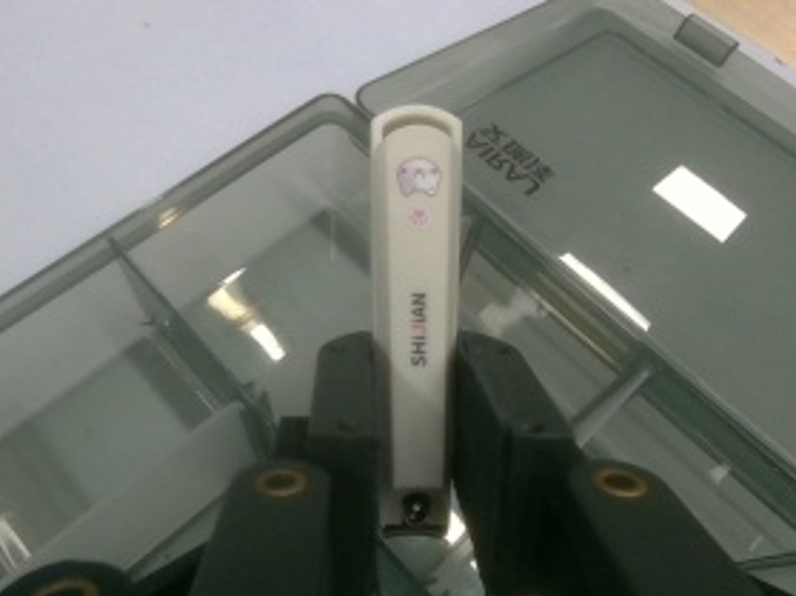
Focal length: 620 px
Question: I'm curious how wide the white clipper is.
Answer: Around 11 millimetres.

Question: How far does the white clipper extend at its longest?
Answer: Around 61 millimetres.

